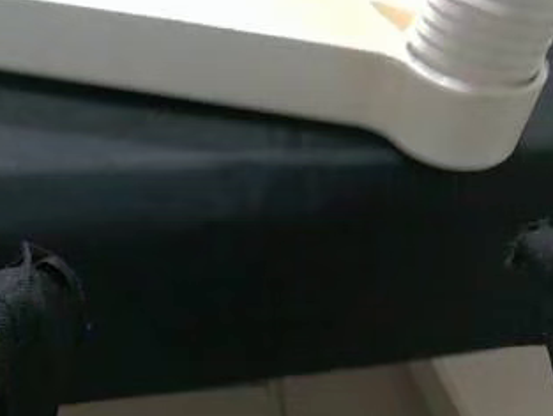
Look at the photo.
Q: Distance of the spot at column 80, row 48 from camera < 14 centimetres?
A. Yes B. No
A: B. No
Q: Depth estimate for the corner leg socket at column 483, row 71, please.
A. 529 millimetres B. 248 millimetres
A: B. 248 millimetres
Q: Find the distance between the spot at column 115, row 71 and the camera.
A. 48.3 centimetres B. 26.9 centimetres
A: B. 26.9 centimetres
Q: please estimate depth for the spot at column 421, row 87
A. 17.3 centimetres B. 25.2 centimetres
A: B. 25.2 centimetres
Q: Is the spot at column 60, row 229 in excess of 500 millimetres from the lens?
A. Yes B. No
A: B. No
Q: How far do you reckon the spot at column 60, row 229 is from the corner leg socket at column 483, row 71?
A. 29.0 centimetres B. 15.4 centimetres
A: B. 15.4 centimetres
